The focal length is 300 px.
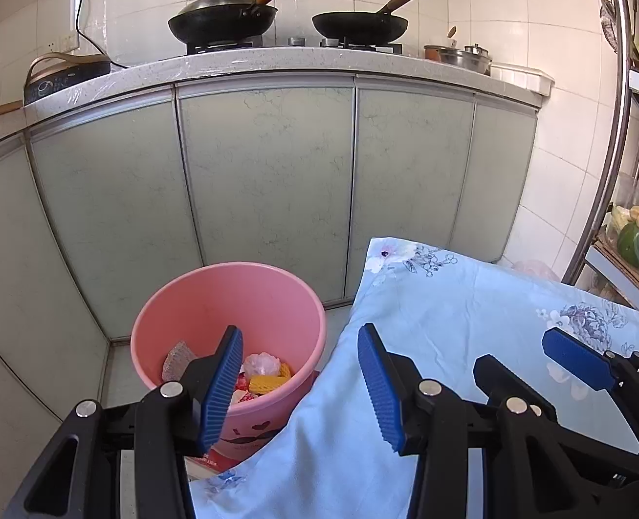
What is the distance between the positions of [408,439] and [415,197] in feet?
2.758

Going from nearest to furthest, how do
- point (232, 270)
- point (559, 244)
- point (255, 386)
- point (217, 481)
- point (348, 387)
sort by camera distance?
point (217, 481)
point (348, 387)
point (255, 386)
point (232, 270)
point (559, 244)

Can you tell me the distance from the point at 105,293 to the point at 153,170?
386 millimetres

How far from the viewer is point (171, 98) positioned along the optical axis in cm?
49.4

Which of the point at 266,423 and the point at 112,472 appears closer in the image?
the point at 112,472

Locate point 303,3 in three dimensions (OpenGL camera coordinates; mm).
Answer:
(-43, 995, -857)

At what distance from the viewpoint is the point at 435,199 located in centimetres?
86.5

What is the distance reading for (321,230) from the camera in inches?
31.36

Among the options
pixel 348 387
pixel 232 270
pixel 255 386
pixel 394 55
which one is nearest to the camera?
pixel 348 387

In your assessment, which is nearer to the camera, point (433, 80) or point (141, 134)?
point (141, 134)

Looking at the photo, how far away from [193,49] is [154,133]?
312mm

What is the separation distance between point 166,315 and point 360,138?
0.576 meters

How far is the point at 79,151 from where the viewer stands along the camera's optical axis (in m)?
0.467

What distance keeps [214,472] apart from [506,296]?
510 mm

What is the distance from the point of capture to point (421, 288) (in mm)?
385

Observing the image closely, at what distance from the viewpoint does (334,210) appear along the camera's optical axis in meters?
0.774

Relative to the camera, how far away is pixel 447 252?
1.394 ft

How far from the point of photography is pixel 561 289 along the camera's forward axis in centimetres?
35.9

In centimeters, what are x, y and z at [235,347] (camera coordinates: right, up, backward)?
(-3.2, -3.4, -11.0)

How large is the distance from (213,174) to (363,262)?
51.0 cm

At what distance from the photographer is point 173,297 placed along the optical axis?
1.203ft

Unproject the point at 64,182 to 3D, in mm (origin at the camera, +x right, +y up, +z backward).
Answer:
(-573, 176, -483)

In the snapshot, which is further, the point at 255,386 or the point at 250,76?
the point at 250,76
